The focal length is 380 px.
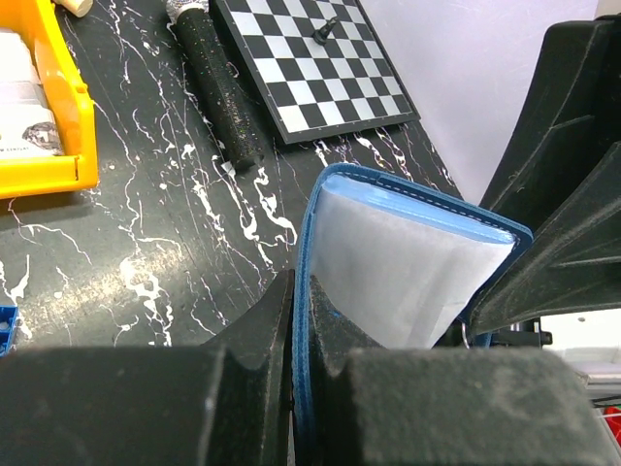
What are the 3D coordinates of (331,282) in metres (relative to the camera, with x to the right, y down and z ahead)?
(0.010, 0.017, 0.138)

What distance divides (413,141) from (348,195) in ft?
1.95

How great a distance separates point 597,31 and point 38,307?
0.37 meters

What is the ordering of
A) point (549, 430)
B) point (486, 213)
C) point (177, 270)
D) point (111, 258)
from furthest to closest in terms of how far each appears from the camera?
point (177, 270)
point (111, 258)
point (486, 213)
point (549, 430)

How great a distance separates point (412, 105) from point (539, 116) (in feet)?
1.77

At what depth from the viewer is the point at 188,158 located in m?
0.41

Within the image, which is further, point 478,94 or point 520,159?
point 478,94

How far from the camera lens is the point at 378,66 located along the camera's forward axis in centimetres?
64.3

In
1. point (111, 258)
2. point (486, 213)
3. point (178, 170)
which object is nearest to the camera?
point (486, 213)

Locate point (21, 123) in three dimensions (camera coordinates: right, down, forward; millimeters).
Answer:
(-230, -92, 307)

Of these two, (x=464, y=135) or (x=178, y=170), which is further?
(x=464, y=135)

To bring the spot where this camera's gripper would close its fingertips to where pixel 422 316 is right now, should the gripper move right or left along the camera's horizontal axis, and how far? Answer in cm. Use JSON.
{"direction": "right", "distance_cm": 4.6}

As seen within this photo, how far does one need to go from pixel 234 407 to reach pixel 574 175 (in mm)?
186

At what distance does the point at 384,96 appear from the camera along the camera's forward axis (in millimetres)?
622

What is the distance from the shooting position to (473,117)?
2.127 feet

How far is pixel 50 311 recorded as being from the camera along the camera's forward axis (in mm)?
293

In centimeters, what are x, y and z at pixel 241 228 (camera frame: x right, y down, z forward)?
(-6.8, -0.8, 41.3)

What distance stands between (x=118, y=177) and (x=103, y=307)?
12.3 cm

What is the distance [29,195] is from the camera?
311 mm

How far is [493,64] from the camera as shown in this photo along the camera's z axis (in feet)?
1.97

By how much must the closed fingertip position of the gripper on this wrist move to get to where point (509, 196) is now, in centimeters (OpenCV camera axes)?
(8.9, -3.5, 0.9)

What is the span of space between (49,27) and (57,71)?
0.108ft

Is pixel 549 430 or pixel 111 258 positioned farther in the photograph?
pixel 111 258

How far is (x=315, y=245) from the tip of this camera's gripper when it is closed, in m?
0.02

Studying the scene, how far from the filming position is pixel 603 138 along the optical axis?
6.19 inches

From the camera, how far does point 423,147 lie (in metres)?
0.68

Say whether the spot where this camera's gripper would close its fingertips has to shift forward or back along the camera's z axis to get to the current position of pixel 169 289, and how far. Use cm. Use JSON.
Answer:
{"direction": "forward", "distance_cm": 20.0}
